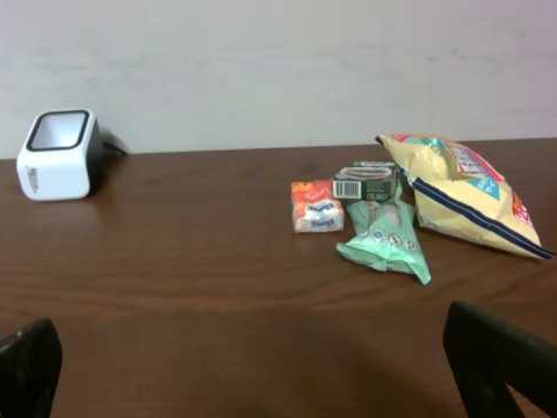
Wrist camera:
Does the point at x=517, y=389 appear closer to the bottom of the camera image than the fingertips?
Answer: yes
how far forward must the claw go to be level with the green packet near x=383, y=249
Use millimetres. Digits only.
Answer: 221
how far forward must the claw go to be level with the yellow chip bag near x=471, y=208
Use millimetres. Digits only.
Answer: 246
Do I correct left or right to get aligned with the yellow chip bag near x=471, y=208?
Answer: right
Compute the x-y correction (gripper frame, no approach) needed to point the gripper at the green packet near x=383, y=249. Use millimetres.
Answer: right: 125, down: 103
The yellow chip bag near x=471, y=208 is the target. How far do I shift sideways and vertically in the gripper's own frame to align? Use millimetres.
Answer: right: 211, down: 74
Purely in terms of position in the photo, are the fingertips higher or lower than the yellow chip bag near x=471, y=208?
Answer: lower
